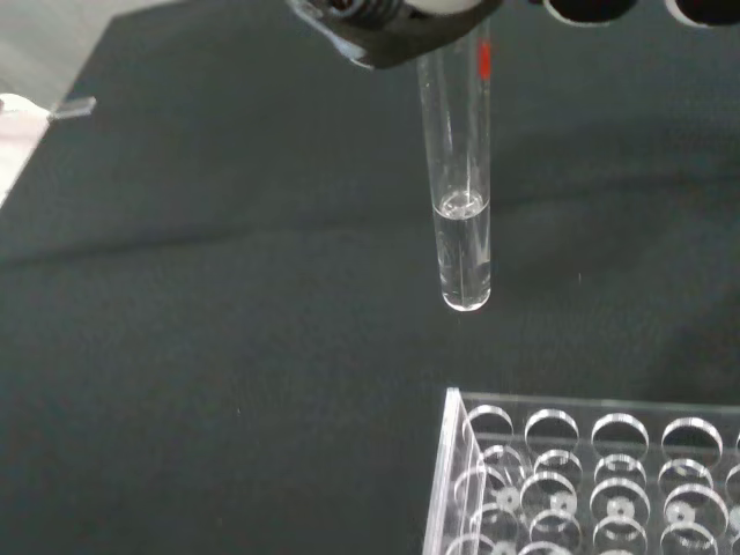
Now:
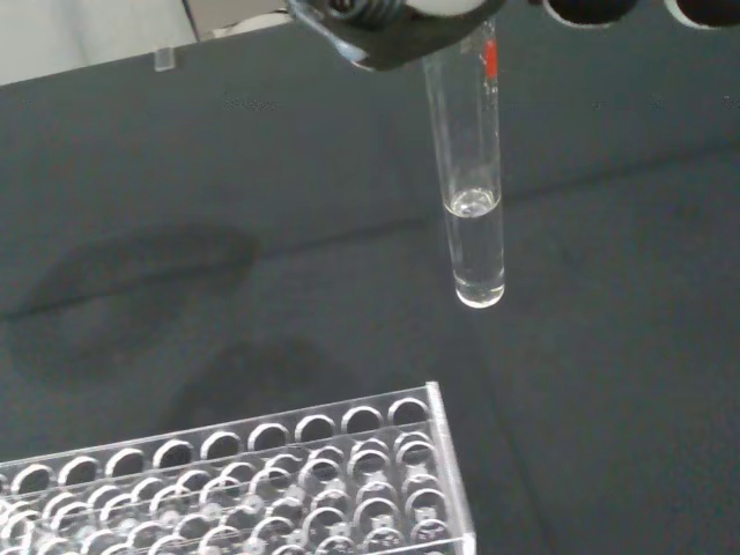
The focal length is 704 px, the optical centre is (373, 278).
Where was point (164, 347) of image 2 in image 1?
[643, 273]
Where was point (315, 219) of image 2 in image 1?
out of view
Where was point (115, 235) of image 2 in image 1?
[562, 126]
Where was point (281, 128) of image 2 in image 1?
out of view
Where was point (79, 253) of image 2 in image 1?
[519, 145]
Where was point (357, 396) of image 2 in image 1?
out of view
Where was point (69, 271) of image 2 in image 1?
[509, 164]
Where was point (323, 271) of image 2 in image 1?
out of view
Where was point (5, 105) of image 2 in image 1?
out of view
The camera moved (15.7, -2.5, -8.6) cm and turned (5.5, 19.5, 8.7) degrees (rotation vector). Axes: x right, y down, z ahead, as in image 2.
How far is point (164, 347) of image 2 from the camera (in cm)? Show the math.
Same point in image 1: (643, 273)
Lens distortion: small
Corrected for the turn = (643, 273) rotated by (-5.5, -19.5, -8.7) degrees = (394, 319)
Disparity in x = 394 − 164 = 230 px
Pixels from centre = 394 − 373 = 21 px
Depth = (focal length × move right − pixels from centre × move ahead) / disparity = (704 × 15.7 − 21 × (-8.6)) / 230 = (11052.8 − (-180.6)) / 230 = 11233.4 / 230 = 48.8 cm
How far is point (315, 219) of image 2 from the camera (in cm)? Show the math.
Same point in image 1: out of view, so can't triangulate
Depth by eye ≈ 56.7 cm
